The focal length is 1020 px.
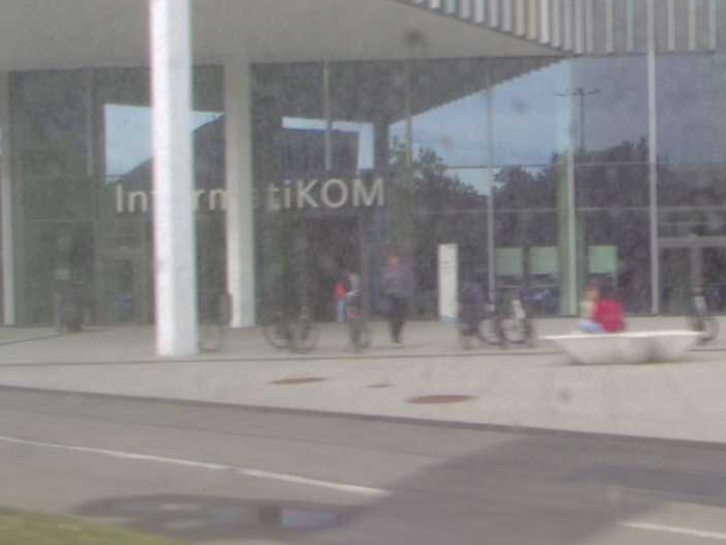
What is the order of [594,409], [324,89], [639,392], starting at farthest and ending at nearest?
[324,89]
[639,392]
[594,409]

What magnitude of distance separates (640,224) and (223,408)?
21.0m

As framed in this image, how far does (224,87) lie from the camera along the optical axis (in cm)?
3641

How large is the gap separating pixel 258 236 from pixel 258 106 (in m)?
4.05

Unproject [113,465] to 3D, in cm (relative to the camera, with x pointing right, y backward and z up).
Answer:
(-200, -875, -153)

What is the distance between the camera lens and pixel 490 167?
31.1m

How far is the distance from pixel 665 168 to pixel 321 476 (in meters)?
24.9

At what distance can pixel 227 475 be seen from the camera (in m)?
8.14

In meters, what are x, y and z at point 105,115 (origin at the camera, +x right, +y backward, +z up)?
(-7.97, -34.16, 4.77)

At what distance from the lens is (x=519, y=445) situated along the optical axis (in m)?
8.44

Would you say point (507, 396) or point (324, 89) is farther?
point (324, 89)

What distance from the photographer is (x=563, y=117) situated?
31.1m

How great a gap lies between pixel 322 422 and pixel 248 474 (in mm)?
2492

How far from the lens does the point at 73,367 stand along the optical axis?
19626mm

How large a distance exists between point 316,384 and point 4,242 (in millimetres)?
22906

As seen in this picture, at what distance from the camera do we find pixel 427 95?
37.4m

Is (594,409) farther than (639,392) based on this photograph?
No

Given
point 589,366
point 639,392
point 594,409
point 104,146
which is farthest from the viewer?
point 104,146

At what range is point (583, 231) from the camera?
30834 mm

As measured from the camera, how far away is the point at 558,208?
31.0 metres

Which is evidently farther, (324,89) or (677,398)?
(324,89)

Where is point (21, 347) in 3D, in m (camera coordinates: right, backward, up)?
(-8.18, -26.52, -1.78)

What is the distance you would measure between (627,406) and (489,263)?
21.1 meters
